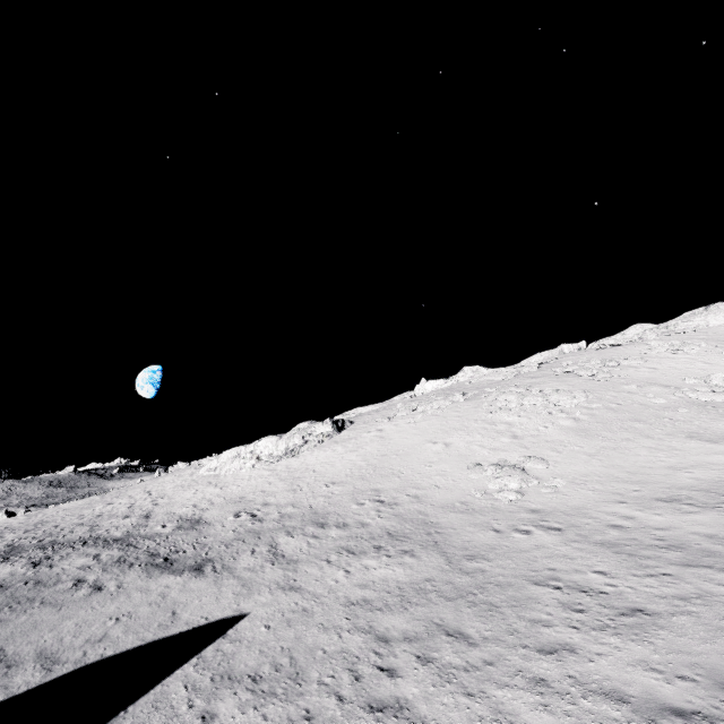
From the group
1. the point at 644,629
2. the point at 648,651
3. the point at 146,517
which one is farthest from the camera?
the point at 146,517

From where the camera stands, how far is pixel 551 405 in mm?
28125

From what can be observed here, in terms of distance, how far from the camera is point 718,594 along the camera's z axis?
9.09m

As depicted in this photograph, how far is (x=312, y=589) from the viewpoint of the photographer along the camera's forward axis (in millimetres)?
12734

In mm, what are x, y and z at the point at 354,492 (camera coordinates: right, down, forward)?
(-452, 8036, 22266)

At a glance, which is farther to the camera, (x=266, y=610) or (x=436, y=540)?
(x=436, y=540)

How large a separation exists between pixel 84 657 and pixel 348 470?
58.1ft

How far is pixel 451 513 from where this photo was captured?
17328mm

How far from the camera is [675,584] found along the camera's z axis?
9.78 metres

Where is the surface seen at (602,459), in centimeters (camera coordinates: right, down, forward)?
(1313, 534, 1977)

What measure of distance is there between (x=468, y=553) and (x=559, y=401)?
1909 cm

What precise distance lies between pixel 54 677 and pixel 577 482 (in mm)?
20807

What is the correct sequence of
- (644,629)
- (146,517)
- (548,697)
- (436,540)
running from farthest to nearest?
(146,517), (436,540), (644,629), (548,697)

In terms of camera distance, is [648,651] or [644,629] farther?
[644,629]

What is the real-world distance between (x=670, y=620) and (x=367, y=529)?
11.2m

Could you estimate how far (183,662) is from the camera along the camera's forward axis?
9773 mm

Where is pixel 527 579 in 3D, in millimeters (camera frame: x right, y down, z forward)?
(5197, 6829, 11352)

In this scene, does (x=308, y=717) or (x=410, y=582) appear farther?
(x=410, y=582)

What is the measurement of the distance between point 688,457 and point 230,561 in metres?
22.7

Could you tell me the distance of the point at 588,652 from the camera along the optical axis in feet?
26.6

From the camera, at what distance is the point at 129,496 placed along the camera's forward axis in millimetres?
35531

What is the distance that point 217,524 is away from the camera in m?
20.9

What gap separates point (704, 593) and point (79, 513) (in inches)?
1627
